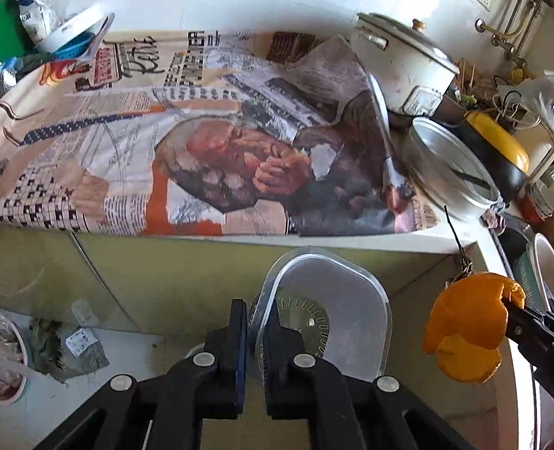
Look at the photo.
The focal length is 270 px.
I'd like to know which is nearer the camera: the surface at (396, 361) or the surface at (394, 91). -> the surface at (394, 91)
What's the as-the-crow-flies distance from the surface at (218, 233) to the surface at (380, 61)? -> 44.5cm
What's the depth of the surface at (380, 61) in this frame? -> 42.3cm
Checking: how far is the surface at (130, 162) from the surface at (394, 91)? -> 47.8cm
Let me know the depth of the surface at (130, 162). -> 28.0cm
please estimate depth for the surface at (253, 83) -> 47.6cm
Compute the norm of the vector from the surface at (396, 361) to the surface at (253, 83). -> 72.3cm
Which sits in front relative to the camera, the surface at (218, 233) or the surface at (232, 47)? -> the surface at (218, 233)
